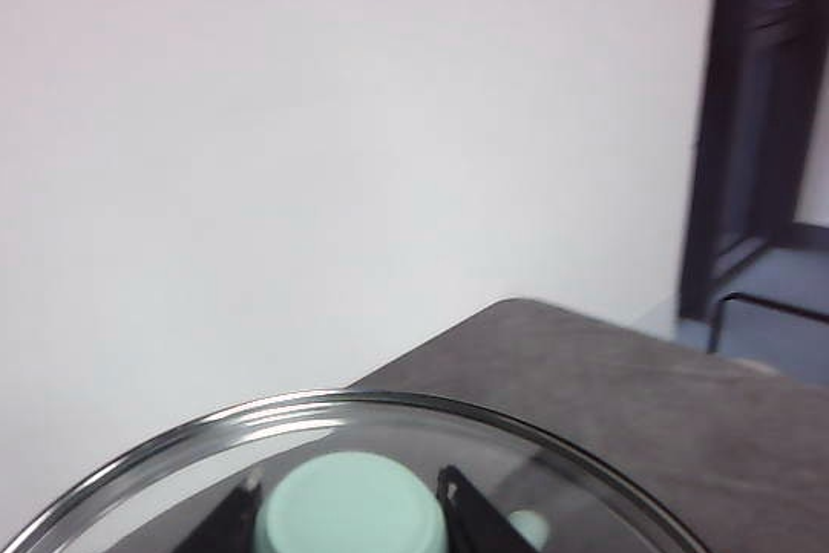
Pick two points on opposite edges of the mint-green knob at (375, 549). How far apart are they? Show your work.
Physical span ≈ 2.8 cm
Opposite edges: (255, 549), (446, 549)
Apparent span = 446 - 255 = 191 px
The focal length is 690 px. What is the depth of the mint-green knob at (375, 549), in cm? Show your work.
Distance from the camera = focal length · physical span / apparent span = 690 · 2.8 / 191 = 10.1 cm
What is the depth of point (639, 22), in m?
1.133
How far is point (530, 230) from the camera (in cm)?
110.3
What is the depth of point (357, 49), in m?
0.757
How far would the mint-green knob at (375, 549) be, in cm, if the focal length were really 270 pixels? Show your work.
Distance from the camera = focal length · physical span / apparent span = 270 · 2.8 / 191 = 4.0 cm
